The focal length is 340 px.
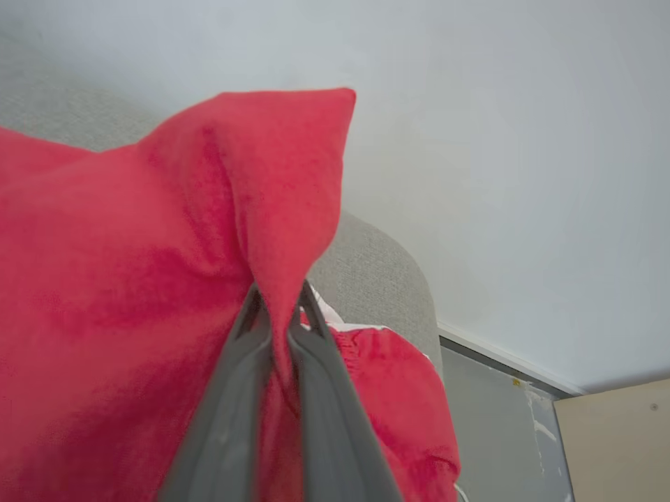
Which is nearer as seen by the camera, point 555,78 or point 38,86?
point 38,86

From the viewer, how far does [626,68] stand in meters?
0.36

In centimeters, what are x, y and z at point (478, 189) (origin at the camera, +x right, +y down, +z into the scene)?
(18.1, -7.8, 46.8)

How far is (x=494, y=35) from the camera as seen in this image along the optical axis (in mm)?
349

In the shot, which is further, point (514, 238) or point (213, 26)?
point (514, 238)

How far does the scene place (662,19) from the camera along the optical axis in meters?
0.33

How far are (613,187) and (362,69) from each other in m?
0.33

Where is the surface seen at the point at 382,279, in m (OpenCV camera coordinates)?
(0.043, 0.027, 0.321)

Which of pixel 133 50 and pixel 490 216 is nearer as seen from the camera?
pixel 133 50

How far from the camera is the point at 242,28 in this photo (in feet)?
1.17

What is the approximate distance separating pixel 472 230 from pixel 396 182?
13.7 centimetres

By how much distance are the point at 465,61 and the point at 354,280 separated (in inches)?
9.87

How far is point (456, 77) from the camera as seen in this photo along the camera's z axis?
377mm

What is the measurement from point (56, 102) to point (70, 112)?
1.3 centimetres

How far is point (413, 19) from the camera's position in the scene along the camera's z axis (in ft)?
1.13

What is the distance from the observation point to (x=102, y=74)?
1.290ft

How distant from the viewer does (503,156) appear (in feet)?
1.42
